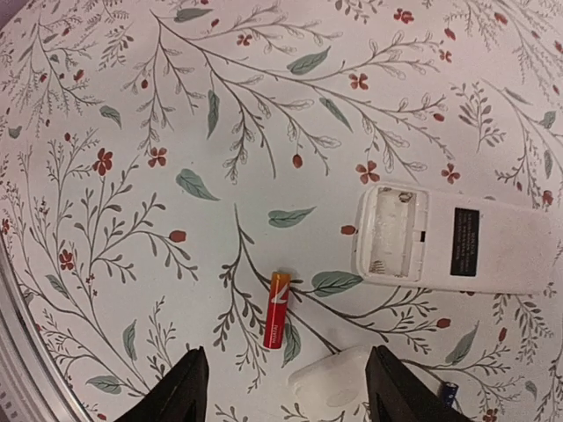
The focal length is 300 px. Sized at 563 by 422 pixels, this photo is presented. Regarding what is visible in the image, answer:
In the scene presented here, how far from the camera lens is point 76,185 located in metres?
0.185

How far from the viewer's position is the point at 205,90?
0.614ft

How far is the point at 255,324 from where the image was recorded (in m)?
0.162

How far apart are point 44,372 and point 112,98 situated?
22.8 cm

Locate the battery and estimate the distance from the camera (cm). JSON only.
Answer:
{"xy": [277, 323], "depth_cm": 15.4}

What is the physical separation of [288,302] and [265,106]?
0.119 m

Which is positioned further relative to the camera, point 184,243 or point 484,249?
point 184,243

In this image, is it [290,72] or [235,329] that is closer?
[235,329]

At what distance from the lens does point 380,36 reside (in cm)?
18.4

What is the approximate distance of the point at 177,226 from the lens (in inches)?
6.86

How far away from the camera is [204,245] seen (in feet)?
0.562

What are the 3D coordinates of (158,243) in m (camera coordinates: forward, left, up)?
(0.174, 0.076, -0.020)

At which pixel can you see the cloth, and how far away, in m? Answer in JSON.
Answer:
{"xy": [132, 220], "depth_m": 0.177}

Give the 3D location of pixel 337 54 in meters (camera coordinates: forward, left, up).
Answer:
(0.184, -0.037, 0.105)

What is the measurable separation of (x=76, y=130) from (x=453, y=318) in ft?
0.977

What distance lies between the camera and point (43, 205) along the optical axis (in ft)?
0.609

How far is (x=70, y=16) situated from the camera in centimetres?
22.0

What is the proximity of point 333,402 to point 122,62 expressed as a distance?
0.933 ft

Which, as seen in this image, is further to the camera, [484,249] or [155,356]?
[155,356]
